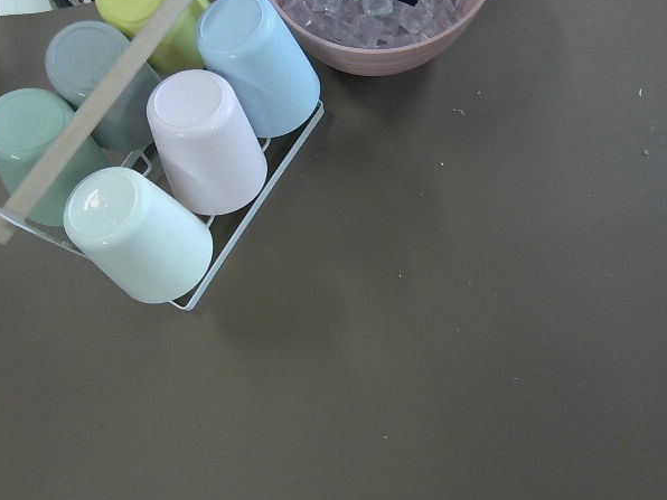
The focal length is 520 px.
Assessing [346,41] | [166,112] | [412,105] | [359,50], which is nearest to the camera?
[166,112]

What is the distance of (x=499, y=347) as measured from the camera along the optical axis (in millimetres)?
444

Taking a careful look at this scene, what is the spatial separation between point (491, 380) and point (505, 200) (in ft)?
0.523

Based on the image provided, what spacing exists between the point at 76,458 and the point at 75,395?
52 mm

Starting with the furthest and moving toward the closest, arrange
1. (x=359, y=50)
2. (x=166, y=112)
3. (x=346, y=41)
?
(x=346, y=41), (x=359, y=50), (x=166, y=112)

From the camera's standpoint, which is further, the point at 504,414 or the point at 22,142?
the point at 504,414

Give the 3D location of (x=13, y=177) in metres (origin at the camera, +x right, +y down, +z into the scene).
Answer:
(-0.215, -0.049, 0.346)

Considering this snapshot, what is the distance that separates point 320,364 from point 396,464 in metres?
0.102

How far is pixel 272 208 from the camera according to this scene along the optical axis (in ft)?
1.589

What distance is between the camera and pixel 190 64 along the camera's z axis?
15.93 inches

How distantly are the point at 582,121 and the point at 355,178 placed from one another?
8.55 inches

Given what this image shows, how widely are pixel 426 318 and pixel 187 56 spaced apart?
11.40 inches

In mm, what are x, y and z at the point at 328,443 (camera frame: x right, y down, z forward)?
(-4, 161, 435)

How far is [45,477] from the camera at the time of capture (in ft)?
1.454

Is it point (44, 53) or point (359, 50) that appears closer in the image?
point (359, 50)

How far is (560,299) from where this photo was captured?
450mm

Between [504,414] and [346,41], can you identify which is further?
[346,41]

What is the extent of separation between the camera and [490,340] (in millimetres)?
446

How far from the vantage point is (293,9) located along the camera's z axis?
45.1 centimetres

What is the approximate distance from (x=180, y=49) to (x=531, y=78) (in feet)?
1.057

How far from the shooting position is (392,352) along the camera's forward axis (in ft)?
1.471

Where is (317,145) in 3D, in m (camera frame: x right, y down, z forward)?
(-0.015, -0.099, 0.495)

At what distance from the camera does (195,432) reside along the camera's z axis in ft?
1.456
